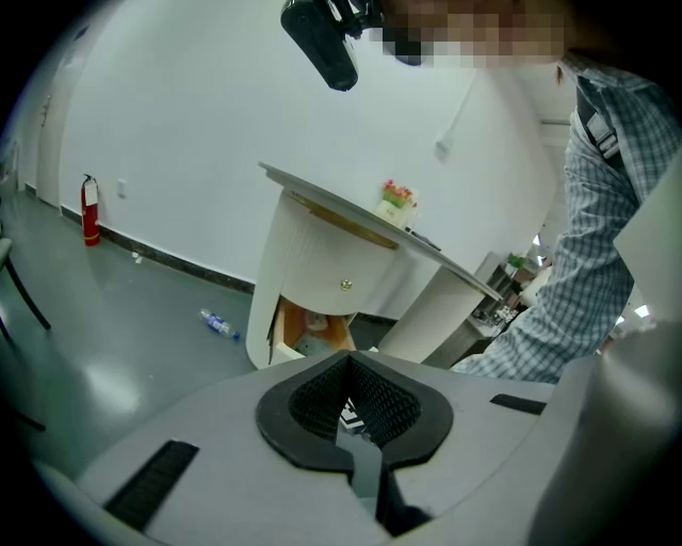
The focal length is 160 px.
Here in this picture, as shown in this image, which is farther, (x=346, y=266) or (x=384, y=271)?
(x=384, y=271)

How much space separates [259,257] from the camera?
83.4 cm

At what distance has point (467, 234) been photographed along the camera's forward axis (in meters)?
1.01

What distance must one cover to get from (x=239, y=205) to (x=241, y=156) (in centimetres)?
23.3

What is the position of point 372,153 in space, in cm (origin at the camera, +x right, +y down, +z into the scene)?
(14.1, -58.5, 67.3)

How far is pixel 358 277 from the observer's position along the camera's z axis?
363 millimetres

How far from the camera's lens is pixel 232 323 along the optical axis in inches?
28.33

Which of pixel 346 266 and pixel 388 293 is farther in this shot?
pixel 388 293

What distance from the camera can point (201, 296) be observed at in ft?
2.37

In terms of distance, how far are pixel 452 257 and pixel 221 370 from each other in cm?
154.8

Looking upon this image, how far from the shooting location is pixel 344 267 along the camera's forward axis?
1.121 feet

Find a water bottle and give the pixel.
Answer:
(218, 324)

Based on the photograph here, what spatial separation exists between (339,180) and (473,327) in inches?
58.59

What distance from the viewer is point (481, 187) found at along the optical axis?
0.84 metres

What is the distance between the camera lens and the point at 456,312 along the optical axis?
0.71 m

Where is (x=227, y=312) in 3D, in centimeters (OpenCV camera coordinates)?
(-62.4, 21.5, 74.8)

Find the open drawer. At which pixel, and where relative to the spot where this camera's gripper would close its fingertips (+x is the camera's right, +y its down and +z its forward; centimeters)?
[301,332], offset (-15.6, 15.4, 42.7)

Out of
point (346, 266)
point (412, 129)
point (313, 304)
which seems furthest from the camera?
point (412, 129)

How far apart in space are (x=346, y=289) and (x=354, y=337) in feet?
2.61
